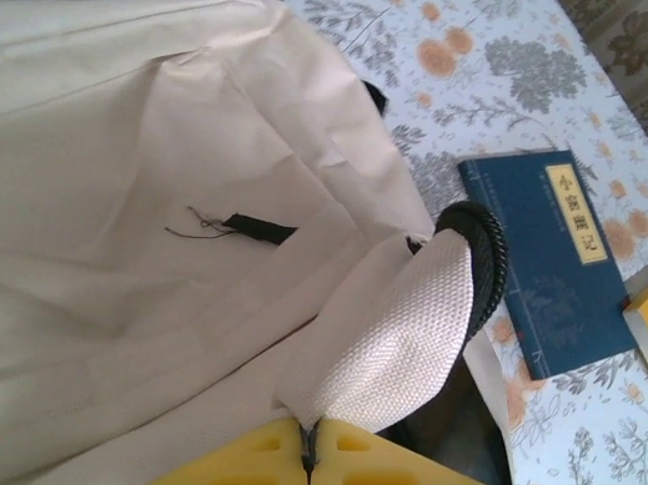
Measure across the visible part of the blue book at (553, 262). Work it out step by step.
True span ≈ 18.2 cm
Edges: (517, 156), (588, 362)
Apparent span = √((588 − 517)² + (362 − 156)²) = 218 px
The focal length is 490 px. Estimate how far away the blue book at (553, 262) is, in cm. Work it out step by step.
Distance from the camera = focal length × true span ÷ apparent span = 490 × 18.2 ÷ 218 = 40.9 cm
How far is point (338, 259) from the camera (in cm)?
28.9
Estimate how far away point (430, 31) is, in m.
0.451
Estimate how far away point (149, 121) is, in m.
0.309
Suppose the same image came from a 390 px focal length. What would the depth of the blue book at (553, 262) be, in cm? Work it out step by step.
Distance from the camera = focal length × true span ÷ apparent span = 390 × 18.2 ÷ 218 = 32.6 cm
